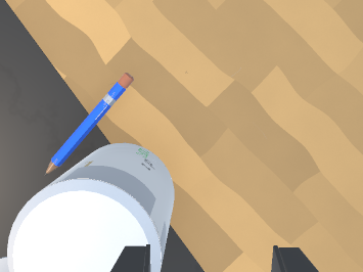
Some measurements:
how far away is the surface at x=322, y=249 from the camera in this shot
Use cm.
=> approximately 34.0 centimetres
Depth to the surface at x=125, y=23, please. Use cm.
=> approximately 32.6 centimetres
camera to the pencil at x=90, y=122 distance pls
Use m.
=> approximately 0.326 metres
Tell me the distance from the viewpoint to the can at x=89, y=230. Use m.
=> approximately 0.215 metres
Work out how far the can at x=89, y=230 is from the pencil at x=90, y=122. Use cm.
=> approximately 12.2 centimetres
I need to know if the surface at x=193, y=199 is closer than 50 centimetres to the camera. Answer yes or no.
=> yes
